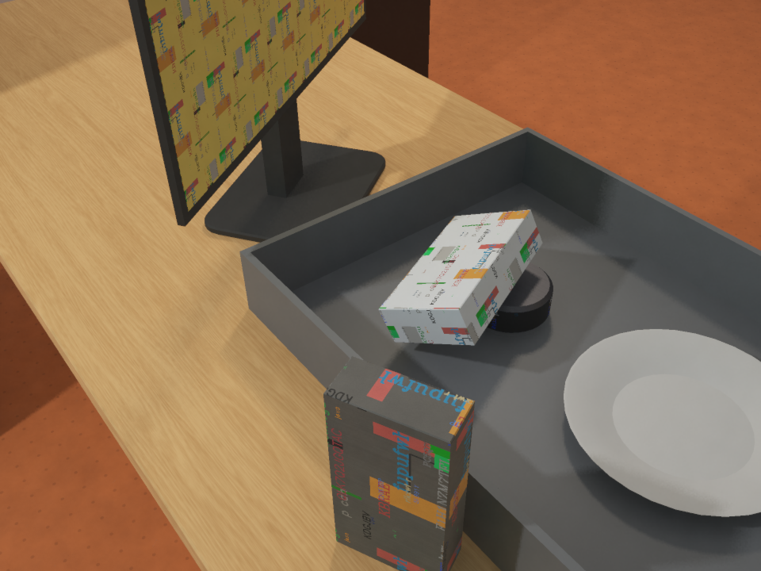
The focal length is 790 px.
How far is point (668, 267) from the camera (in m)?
0.858
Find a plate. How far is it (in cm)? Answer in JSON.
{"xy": [671, 419], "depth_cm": 69.4}
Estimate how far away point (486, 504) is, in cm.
56.9
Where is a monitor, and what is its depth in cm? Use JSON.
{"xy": [236, 99], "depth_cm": 76.8}
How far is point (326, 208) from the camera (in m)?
0.945
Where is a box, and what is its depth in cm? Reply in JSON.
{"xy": [398, 466], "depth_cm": 51.2}
